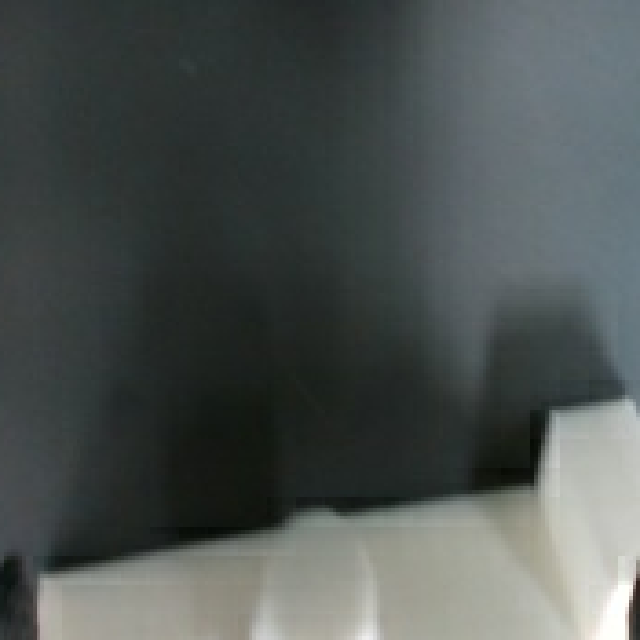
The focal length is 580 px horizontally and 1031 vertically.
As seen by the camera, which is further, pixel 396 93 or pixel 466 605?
pixel 466 605

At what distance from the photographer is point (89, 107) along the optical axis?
0.097 metres

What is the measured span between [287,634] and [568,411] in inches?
3.15

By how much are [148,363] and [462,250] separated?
0.066m

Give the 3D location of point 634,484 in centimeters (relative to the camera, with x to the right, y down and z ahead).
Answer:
(7.0, 2.1, 13.2)

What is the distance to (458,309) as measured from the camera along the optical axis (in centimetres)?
12.6

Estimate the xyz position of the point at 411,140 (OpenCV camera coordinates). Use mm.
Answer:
(17, -19, 109)

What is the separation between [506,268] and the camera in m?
0.124

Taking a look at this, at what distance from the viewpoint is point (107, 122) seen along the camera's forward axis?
99 mm

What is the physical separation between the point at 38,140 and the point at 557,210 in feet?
0.328

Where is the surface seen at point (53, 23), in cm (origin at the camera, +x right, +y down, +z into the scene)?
(-4.3, -2.7, 9.2)

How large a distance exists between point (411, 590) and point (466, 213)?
0.051 metres

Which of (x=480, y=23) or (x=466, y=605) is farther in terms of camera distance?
(x=466, y=605)

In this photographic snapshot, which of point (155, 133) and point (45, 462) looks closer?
point (155, 133)

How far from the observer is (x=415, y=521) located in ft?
0.473

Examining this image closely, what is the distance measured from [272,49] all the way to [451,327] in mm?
54

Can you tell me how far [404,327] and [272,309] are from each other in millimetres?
29

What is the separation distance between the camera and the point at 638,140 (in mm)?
117

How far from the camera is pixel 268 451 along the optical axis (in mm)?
132

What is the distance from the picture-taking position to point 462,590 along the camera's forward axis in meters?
0.135

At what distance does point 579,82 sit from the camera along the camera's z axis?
0.363ft
